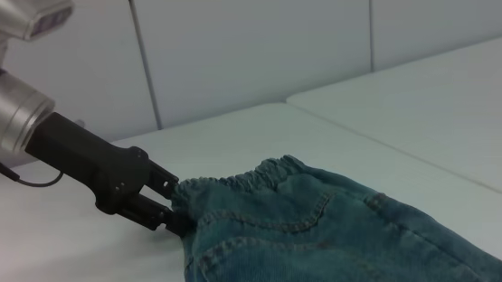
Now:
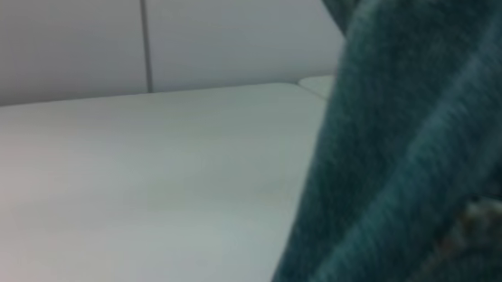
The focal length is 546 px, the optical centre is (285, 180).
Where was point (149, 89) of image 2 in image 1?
[159, 126]
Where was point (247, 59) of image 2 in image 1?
[238, 87]
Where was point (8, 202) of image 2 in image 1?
[62, 237]
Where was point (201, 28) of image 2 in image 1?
[194, 68]
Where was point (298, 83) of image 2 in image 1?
[285, 101]
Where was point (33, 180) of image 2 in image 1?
[77, 217]
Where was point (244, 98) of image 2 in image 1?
[239, 122]
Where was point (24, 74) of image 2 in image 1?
hidden
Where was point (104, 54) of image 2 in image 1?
[117, 104]
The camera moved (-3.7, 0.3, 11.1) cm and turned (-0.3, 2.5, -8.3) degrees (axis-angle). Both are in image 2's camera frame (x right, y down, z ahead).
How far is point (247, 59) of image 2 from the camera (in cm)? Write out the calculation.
Same point in image 1: (238, 87)
Lens distortion: small
Corrected for the turn = (238, 87) rotated by (0.3, -2.5, 8.3) degrees = (228, 76)
Shift in x = 228 - 247 = -19 px
Pixels from centre = 228 - 285 = -57 px
Depth = (focal length * move right - pixels from centre * move ahead) / shift = (546 * (-3.7) - (-57) * 11.1) / (-19) = (-2020.2 - (-632.7)) / (-19) = -1387.5 / (-19) = 73.0 cm
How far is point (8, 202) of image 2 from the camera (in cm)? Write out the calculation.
Same point in image 1: (62, 237)
Lens distortion: small
Corrected for the turn = (62, 237) rotated by (0.3, -2.5, 8.3) degrees = (28, 200)
Shift in x = 28 - 8 = 20 px
Pixels from centre = 28 - 285 = -257 px
Depth = (focal length * move right - pixels from centre * move ahead) / shift = (546 * (-3.7) - (-257) * 11.1) / 20 = (-2020.2 - (-2852.7)) / 20 = 832.5 / 20 = 41.6 cm
